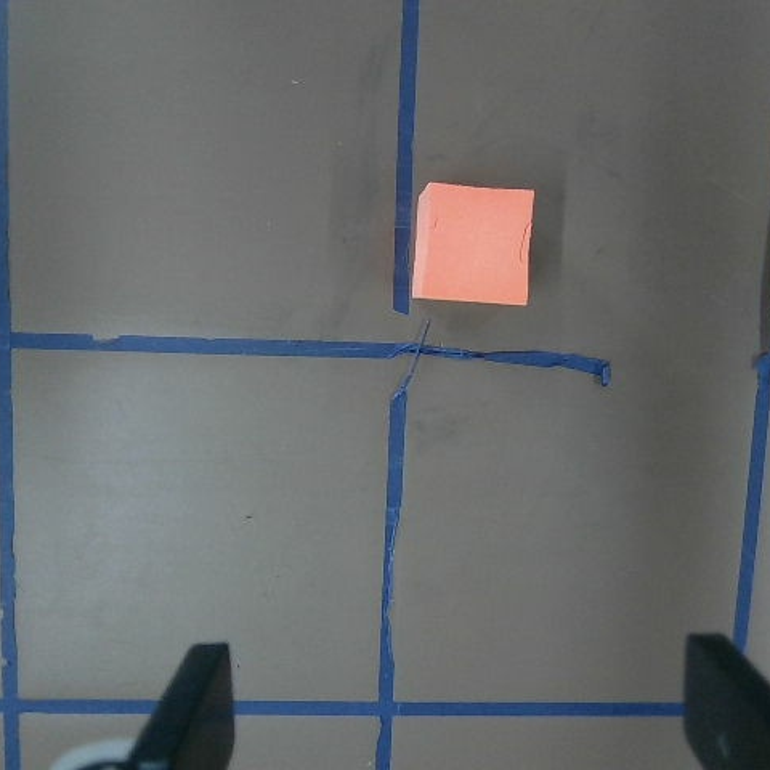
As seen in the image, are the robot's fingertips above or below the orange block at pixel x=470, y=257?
The robot's fingertips appear below the orange block at pixel x=470, y=257 in the image.
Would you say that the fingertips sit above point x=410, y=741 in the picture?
Yes.
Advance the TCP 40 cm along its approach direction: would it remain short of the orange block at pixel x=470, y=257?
no
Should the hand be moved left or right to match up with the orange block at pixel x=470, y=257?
To grasp the orange block at pixel x=470, y=257, the jaws have to slide right.
